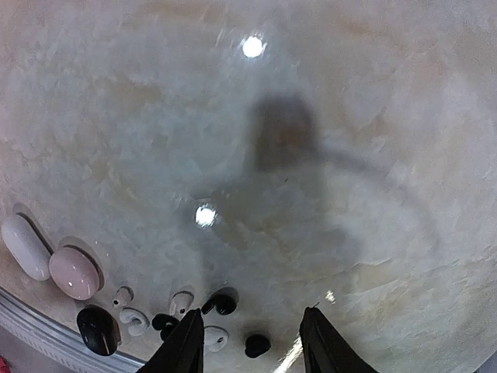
Input: If the photo were flipped horizontally, which side would the glossy black oval charging case at (99, 329) be on, right or left?
Output: right
Input: When the glossy black oval charging case at (99, 329) is dragged toward the photo's centre, which side of it leads, right or left?
Output: right
